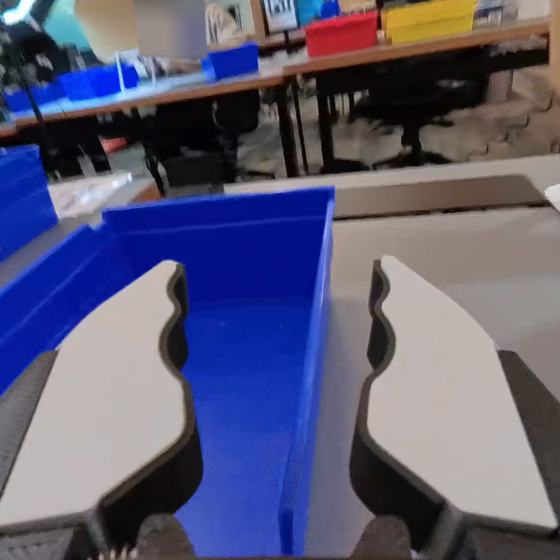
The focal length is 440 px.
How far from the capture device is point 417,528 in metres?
0.066

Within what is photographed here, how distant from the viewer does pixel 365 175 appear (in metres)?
0.672

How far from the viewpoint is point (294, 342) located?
1.145ft

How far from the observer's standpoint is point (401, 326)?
0.098m

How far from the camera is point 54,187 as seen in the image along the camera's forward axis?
0.800m

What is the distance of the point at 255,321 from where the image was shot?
0.379 m

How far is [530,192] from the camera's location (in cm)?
52.4

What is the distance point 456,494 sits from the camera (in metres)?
0.063

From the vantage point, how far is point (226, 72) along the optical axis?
6.071 feet
